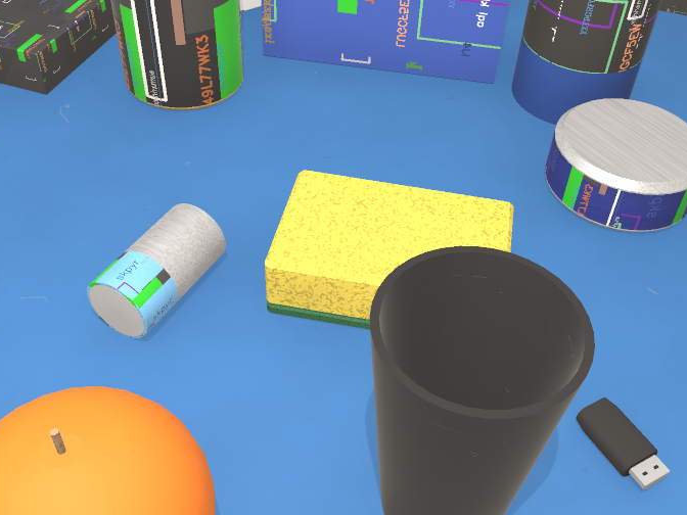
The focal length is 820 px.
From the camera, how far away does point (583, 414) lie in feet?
1.129

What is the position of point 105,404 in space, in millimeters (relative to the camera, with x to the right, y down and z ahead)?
(-76, 47, 265)

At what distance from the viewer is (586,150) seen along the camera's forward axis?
1.422ft

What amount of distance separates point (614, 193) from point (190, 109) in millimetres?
256

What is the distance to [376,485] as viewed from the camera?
1.074ft

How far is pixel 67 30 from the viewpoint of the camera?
0.513 m

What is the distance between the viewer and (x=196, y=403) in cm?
35.3

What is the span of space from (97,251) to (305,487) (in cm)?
17.0

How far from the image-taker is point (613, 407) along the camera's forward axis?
346 millimetres

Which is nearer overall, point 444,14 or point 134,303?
point 134,303

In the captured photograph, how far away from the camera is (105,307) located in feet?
1.211

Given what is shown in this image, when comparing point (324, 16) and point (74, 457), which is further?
point (324, 16)

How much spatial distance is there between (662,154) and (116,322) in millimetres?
294

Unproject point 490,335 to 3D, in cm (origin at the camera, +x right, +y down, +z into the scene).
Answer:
(5.3, 2.8, 29.3)

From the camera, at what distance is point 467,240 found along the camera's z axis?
38.2 cm

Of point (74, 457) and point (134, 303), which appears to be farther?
point (134, 303)

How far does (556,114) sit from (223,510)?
0.319m

